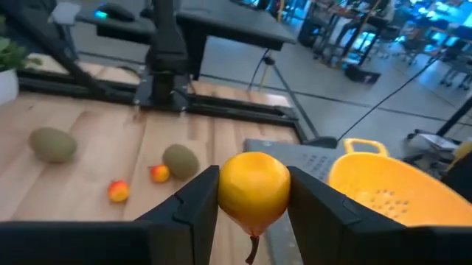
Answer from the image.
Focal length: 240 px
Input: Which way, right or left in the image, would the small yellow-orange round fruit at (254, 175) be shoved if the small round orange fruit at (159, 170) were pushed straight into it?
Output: right
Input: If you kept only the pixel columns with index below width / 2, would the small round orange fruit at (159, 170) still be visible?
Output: yes
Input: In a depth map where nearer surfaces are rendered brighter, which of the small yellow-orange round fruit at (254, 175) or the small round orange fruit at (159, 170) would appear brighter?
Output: the small yellow-orange round fruit
